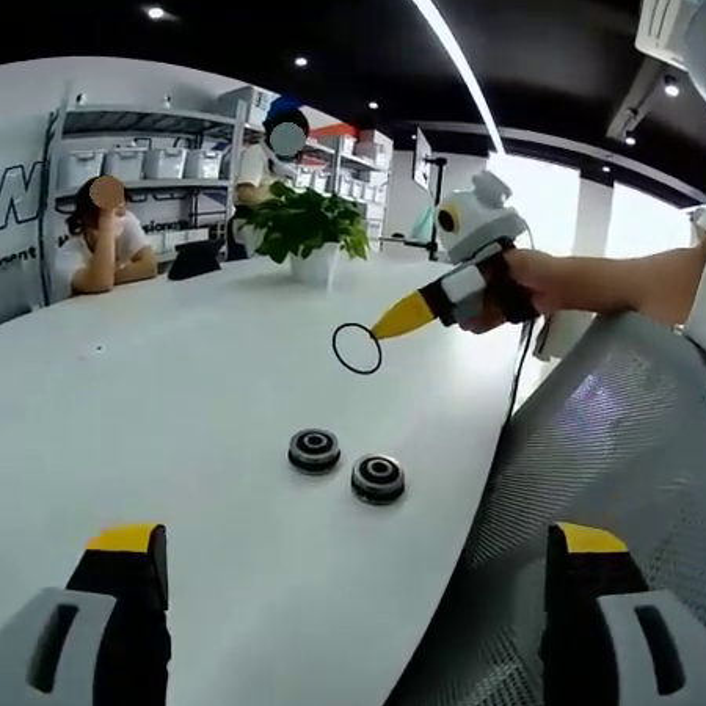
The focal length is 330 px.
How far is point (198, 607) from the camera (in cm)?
14.1
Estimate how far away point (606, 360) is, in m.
0.252
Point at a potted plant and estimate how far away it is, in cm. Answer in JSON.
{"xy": [305, 225], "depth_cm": 83.2}
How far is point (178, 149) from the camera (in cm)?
160.2
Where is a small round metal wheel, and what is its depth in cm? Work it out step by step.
Pixel: (316, 452)
Edge pixels: (287, 451), (339, 451)
Apparent size = 339 - 287 = 52 px
True size ≈ 4.3 cm
Depth = focal length × true size / apparent size = 330 × 4.3 / 52 = 27.3 cm
